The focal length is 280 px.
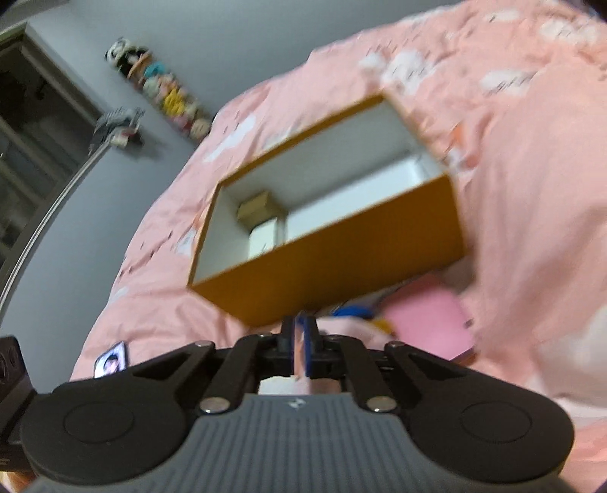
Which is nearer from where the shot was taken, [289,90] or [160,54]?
[289,90]

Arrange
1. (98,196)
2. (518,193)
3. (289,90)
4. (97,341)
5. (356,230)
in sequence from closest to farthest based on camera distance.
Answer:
1. (518,193)
2. (356,230)
3. (97,341)
4. (289,90)
5. (98,196)

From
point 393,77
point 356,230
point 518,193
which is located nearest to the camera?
point 518,193

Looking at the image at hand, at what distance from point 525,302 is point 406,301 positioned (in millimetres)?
126

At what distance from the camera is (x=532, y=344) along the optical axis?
16.7 cm

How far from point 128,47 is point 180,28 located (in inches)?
17.19

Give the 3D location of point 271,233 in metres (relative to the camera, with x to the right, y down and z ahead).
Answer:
(-0.044, -0.032, 0.428)

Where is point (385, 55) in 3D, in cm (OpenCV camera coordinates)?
(20.0, -47.2, 53.0)

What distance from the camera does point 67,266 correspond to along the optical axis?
108.5 centimetres

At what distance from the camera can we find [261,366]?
0.093 m

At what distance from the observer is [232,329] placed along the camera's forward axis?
1.245 feet

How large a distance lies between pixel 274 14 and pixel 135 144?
4.300 feet

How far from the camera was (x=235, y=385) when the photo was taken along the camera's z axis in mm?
66

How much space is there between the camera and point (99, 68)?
1381 mm

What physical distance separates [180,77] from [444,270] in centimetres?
232.0

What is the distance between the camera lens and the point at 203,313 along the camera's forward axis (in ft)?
1.280

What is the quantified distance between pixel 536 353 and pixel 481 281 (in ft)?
0.307

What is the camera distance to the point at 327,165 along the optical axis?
1.434 ft

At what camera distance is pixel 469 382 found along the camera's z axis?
5.8cm

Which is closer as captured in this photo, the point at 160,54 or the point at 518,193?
the point at 518,193

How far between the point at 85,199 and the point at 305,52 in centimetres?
171.7

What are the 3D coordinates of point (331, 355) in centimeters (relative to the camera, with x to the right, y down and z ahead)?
(1.1, 3.5, 9.5)

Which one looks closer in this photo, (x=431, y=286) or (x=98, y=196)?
(x=431, y=286)
